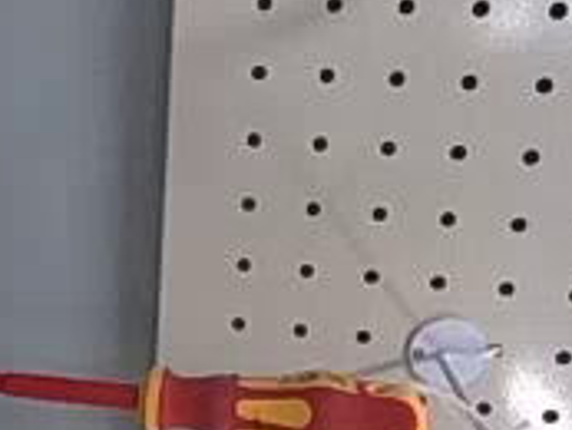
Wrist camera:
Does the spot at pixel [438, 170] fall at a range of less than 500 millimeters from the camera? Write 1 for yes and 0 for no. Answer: 1
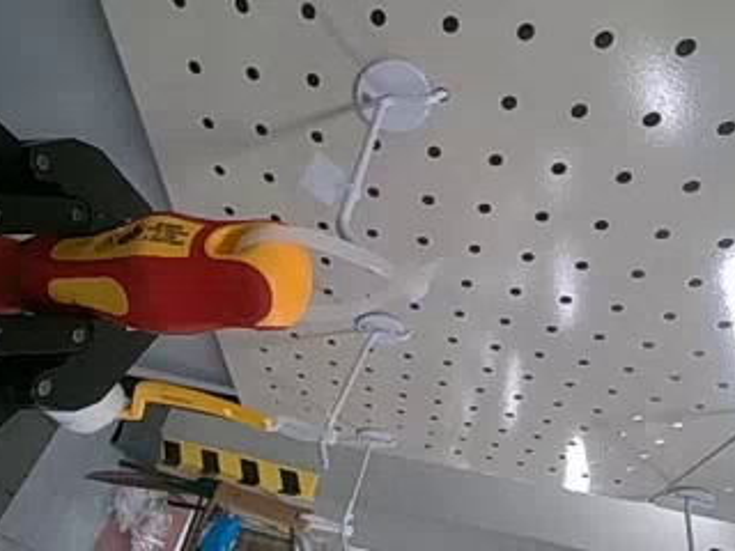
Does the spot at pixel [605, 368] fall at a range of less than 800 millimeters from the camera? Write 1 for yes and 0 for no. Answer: 1
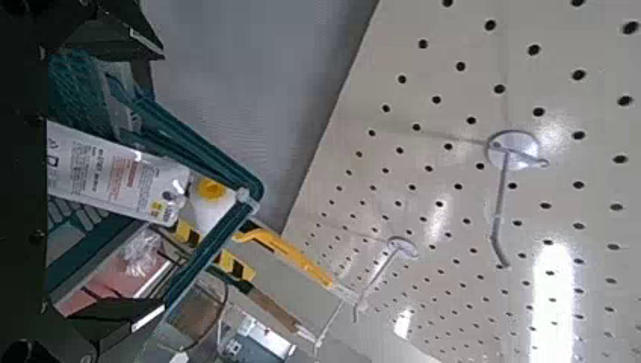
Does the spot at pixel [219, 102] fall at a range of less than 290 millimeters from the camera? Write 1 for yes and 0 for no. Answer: 0
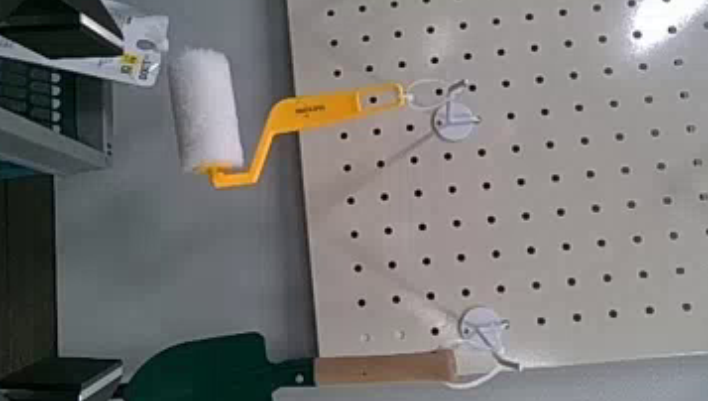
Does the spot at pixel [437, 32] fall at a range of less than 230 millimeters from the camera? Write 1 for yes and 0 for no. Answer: 0
